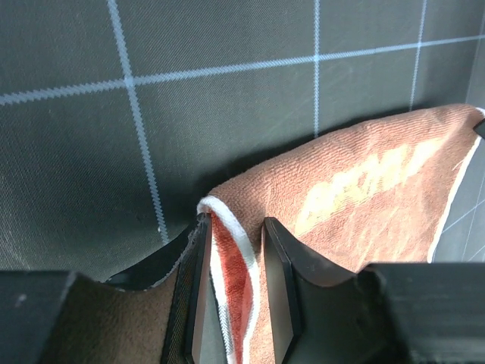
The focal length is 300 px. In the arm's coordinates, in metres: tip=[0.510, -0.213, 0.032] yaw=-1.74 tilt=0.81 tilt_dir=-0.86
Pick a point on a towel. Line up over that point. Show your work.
Towel: at (364, 193)
Spot straight below the gripper: (236, 220)
Offset right in the image ≈ 0.117 m
Offset up in the image ≈ -0.009 m, ignoring height (the point only appears above the landing spot because of the viewpoint)
Image right, in the arm's axes = (cos(yaw), sin(yaw)) = (cos(-1.74), sin(-1.74)) = (-0.168, -0.986)
Image up, in the arm's axes = (-sin(yaw), cos(yaw)) = (0.986, -0.168)
Move = offset right × image right + offset up × image up = 0.117 × (-0.168, -0.986) + (-0.009) × (0.986, -0.168) = (-0.029, -0.114) m
Target = tip + move = (0.510, -0.213) + (-0.029, -0.114) = (0.481, -0.327) m
Distance to move = √((-0.029)² + (-0.114)²) = 0.118 m
Lined up before moving (within 0.02 m)? 0.118 ≥ 0.02, so no
